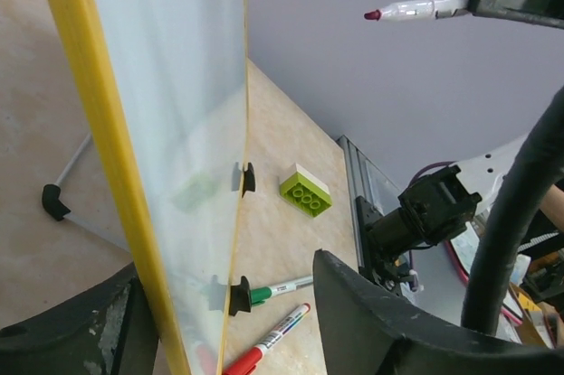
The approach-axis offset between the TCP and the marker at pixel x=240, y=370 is 1.1 centimeters.
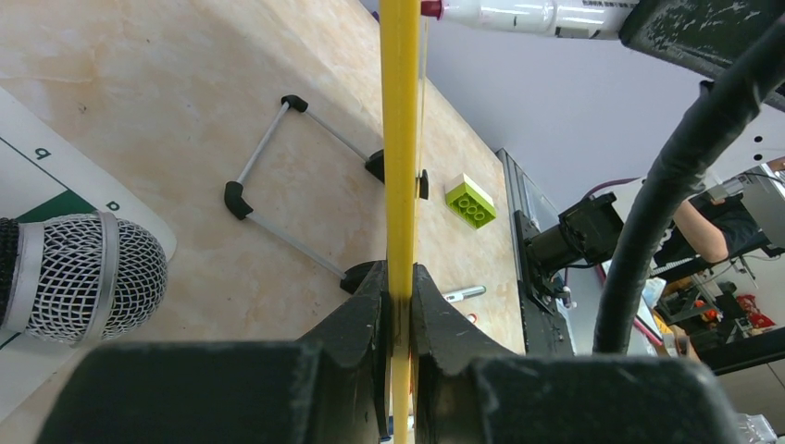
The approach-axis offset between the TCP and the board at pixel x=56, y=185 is 5.1 centimeters.
